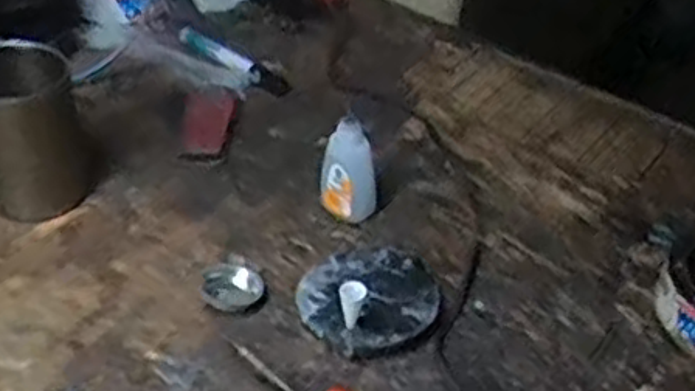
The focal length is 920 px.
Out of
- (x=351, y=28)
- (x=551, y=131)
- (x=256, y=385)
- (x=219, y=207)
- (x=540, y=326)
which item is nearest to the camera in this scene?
(x=256, y=385)

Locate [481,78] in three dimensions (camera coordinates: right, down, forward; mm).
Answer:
(133, -115, 904)

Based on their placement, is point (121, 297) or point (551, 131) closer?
point (121, 297)

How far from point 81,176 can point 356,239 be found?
0.220m

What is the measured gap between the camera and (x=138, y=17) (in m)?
0.921

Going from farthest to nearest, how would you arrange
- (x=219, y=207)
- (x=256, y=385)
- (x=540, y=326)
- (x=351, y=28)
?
1. (x=351, y=28)
2. (x=219, y=207)
3. (x=540, y=326)
4. (x=256, y=385)

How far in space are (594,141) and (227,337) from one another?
394 mm

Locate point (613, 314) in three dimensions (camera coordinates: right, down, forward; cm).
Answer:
(19.7, 8.8, 66.5)

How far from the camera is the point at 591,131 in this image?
83.5cm

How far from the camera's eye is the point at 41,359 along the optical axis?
60.1 cm

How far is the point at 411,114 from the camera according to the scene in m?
0.841

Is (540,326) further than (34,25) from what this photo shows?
No

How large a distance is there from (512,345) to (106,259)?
0.990ft

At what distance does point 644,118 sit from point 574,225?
0.591ft

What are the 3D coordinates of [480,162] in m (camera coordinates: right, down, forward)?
(0.115, -0.029, 0.792)

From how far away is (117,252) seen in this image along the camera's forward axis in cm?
68.9

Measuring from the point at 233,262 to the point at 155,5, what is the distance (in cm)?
37.3

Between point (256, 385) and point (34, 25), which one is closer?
point (256, 385)

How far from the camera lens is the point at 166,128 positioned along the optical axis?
0.807m

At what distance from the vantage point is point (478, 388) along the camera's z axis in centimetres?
59.8

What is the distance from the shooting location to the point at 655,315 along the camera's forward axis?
2.144 ft

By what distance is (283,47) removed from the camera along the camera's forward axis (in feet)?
3.035

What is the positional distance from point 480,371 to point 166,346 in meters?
0.211
